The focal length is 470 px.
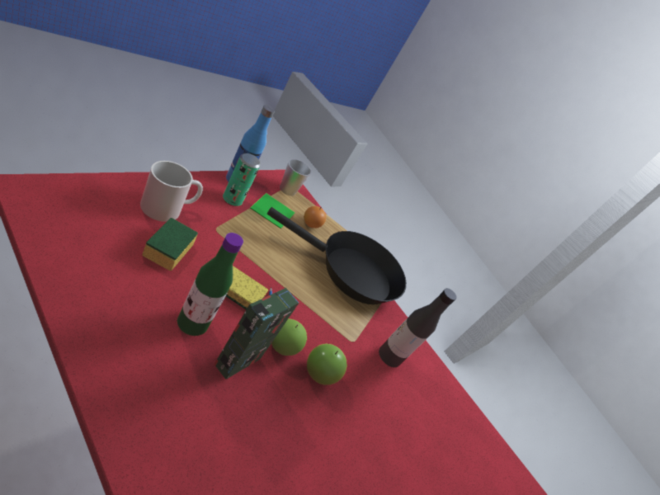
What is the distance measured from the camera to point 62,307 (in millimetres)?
800

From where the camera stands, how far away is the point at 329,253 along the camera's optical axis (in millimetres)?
1242

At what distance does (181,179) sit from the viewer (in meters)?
1.068

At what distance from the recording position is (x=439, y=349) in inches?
103.03

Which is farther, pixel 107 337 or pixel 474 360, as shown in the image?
pixel 474 360

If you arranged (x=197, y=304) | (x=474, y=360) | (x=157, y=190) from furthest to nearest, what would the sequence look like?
(x=474, y=360) → (x=157, y=190) → (x=197, y=304)

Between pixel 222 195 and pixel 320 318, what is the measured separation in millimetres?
416

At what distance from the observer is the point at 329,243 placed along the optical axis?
122.9cm

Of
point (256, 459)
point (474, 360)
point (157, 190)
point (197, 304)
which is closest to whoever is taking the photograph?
point (256, 459)

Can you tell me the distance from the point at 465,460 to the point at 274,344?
1.536 feet

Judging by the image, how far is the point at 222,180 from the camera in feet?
4.132

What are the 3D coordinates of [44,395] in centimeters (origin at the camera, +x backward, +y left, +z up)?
(-151.6, 91.4, -47.3)

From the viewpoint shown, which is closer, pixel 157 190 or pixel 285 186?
pixel 157 190

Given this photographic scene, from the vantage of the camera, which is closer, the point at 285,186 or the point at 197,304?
the point at 197,304

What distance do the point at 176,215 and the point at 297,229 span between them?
0.283 meters

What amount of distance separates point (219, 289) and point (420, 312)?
0.427 m

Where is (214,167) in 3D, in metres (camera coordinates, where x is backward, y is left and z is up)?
(-2.805, 0.685, 0.471)

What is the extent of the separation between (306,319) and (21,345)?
1135 mm

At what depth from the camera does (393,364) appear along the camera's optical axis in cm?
106.4

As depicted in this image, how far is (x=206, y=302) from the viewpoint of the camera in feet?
2.697

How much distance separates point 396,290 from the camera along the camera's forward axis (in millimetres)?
1240

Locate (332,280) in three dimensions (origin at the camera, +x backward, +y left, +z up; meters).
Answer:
(-1.183, -0.005, -0.081)

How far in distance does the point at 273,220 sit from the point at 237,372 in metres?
0.473
